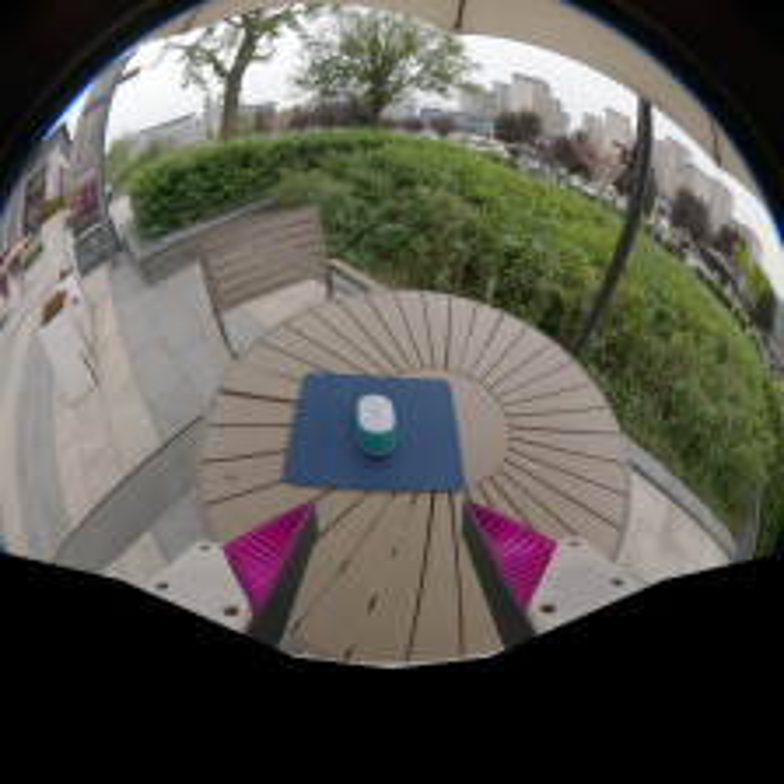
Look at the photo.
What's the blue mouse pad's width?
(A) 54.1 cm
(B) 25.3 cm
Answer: B
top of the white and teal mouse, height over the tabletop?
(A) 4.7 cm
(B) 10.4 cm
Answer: A
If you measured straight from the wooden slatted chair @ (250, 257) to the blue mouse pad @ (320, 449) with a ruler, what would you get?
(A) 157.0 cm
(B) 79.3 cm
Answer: B
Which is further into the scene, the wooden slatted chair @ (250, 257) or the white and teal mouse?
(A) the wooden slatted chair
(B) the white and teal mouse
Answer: A
